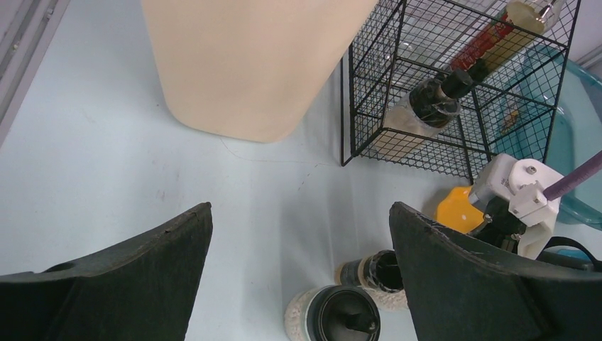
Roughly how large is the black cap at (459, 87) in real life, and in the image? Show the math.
Real span ≈ 2.9 cm
Opposite edges: (449, 75), (466, 94)
Apparent span = sqrt((466 - 449)^2 + (94 - 75)^2) = 25 px
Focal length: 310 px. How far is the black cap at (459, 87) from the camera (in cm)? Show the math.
Depth = focal length * real span / apparent span = 310 * 2.9 / 25 = 36.0 cm
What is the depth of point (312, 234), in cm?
39.9
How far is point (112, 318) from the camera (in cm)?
7.2
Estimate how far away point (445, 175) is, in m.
0.510
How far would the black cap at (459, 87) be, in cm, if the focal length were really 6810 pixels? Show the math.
Depth = focal length * real span / apparent span = 6810 * 2.9 / 25 = 790.0 cm
